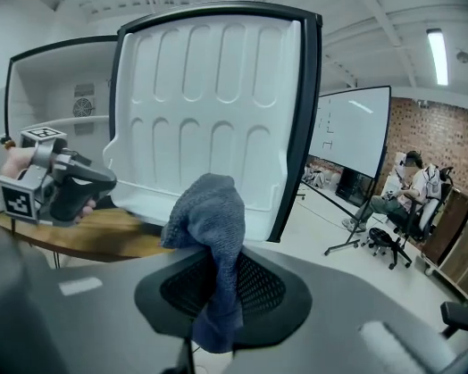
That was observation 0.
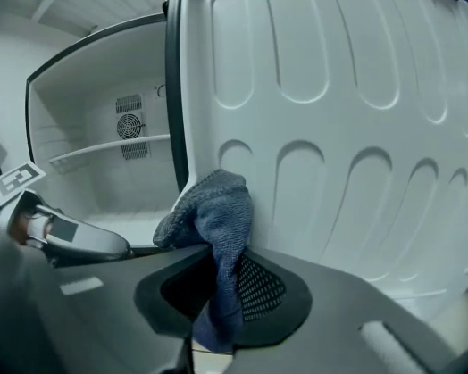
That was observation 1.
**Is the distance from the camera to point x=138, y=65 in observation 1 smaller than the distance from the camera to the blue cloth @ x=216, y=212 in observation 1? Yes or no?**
no

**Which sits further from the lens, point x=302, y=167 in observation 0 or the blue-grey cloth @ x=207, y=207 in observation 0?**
Point x=302, y=167 in observation 0 sits farther back.

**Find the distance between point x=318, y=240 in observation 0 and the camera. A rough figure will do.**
144 centimetres from the camera.

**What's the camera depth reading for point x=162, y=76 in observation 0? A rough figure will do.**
Estimated at 18 centimetres.

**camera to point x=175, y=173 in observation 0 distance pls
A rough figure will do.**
It's roughly 25 centimetres from the lens.

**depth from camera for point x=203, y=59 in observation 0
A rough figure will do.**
It's roughly 17 centimetres from the lens.

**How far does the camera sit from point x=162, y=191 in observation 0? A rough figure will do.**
Estimated at 27 centimetres.

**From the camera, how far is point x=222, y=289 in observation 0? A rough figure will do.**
That's 9 centimetres.

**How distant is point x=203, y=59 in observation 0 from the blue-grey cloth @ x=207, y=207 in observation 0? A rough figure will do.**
Straight line: 24 centimetres.

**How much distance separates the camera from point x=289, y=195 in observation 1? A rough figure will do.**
Estimated at 12 centimetres.

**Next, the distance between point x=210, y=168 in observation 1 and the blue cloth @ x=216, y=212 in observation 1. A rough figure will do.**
About 6 centimetres, straight-line.

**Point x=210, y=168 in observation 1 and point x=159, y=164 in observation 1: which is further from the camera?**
Point x=159, y=164 in observation 1, by depth.

